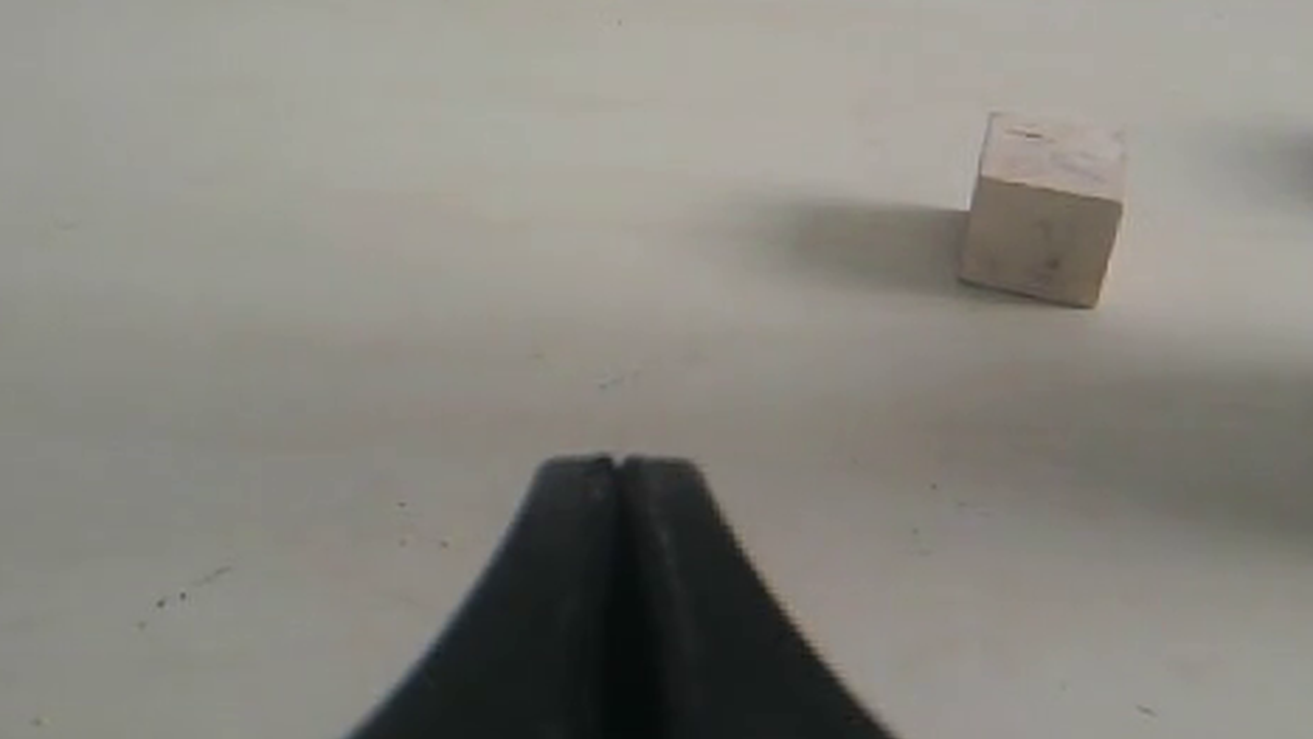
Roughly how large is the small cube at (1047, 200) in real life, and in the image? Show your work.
Real span ≈ 5.2 cm
Endpoints: (1028, 293), (1064, 123)
Span in pixels = sqrt((1064 - 1028)^2 + (293 - 123)^2) = 174 px
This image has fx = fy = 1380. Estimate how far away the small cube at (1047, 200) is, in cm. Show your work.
Distance from the camera = focal length * real span / span in pixels = 1380 * 5.2 / 174 = 41.2 cm
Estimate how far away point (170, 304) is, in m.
0.405
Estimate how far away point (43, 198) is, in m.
0.446
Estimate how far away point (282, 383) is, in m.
0.378
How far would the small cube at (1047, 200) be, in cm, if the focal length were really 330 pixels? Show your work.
Distance from the camera = focal length * real span / span in pixels = 330 * 5.2 / 174 = 9.9 cm
